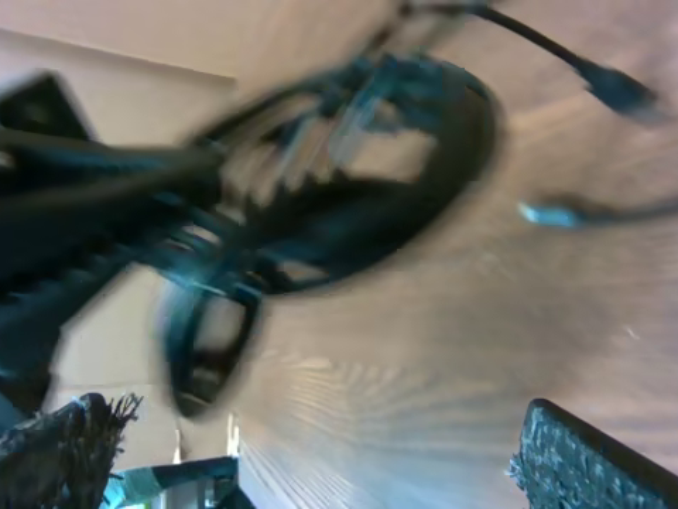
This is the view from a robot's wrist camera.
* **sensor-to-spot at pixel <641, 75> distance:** 21.1 cm
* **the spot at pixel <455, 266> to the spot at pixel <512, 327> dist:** 6.2 cm
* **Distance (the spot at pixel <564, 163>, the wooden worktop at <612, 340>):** 9.3 cm
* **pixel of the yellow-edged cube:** no yellow-edged cube in view
